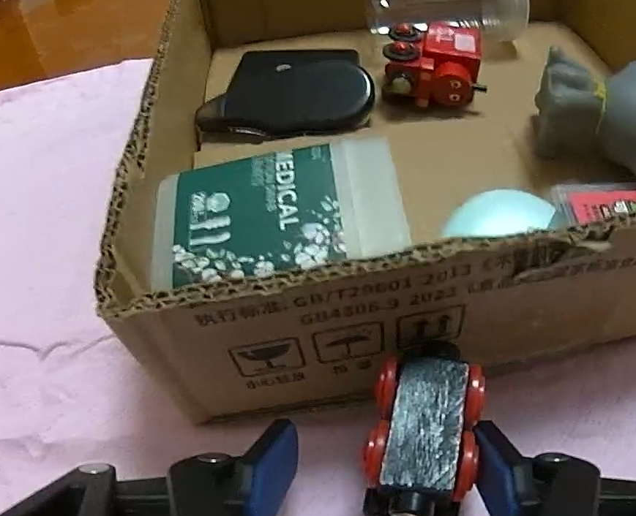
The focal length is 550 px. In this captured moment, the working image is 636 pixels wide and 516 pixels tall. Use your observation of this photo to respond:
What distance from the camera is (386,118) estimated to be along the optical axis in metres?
0.265

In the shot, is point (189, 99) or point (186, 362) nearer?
point (186, 362)

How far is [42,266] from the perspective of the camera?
0.245 metres

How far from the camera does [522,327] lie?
0.537 ft

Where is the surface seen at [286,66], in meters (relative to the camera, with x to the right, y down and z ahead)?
(-0.019, -0.104, 0.285)

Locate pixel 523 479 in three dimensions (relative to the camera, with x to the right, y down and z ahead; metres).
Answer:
(0.041, 0.045, 0.098)

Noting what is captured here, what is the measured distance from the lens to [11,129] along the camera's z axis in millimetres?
327

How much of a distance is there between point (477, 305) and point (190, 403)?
0.318 ft

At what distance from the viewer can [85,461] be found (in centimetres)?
18.3

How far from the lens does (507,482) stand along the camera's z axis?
0.102 meters

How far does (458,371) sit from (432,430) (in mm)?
19

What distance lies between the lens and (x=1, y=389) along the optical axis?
20.5 centimetres

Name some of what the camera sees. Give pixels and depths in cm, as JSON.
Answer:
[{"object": "flat red packet", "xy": [630, 196], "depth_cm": 20.5}, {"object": "red toy engine", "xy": [436, 65], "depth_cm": 25.7}, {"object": "green-labelled medical container", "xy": [268, 218], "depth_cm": 17.2}, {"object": "pale blue ball", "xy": [498, 215], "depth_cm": 18.9}, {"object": "cardboard box", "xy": [612, 288], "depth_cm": 15.2}, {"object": "toy car", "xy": [423, 434], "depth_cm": 13.3}]

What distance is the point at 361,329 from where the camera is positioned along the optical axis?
0.152 metres

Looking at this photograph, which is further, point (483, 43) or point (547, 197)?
point (483, 43)

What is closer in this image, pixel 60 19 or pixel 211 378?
pixel 211 378

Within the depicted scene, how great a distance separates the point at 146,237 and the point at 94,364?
73 millimetres

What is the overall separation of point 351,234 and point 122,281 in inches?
2.71
